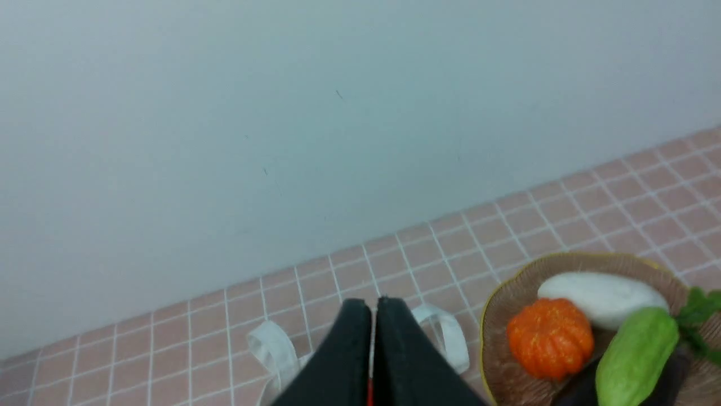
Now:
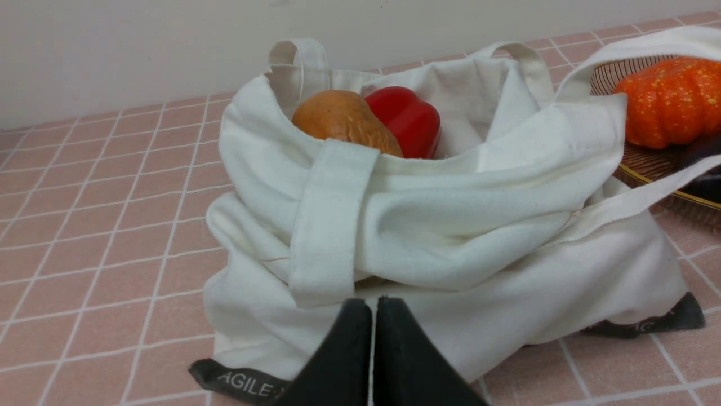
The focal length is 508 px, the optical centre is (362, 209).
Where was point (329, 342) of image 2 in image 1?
on the gripper
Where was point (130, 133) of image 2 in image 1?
[130, 358]
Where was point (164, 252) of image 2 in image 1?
out of view
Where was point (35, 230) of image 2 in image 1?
out of view
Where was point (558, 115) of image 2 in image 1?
out of view
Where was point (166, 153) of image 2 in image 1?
[166, 383]
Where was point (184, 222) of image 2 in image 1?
out of view
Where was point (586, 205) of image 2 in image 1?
out of view
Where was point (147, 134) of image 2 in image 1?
[144, 359]
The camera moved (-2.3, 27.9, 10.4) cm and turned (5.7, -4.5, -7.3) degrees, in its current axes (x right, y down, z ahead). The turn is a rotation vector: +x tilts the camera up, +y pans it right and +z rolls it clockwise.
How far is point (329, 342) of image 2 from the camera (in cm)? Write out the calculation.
In image 1: it moves with the camera, so can't triangulate
Estimated depth ≈ 9.2 cm
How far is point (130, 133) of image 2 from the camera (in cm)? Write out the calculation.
In image 1: (130, 358)
Lens distortion: small
Without the rotation = (130, 358) rotated by (-5.7, 4.5, 7.3) degrees = (150, 380)
Disparity in y = 380 - 133 = 247 px
Pixels from centre = 380 - 209 = 171 px
Depth = (focal length * move down - pixels from centre * move ahead) / disparity = (508 * 27.9 - 171 * 10.4) / 247 = (14173.2 - 1778.4) / 247 = 12394.8 / 247 = 50.2 cm
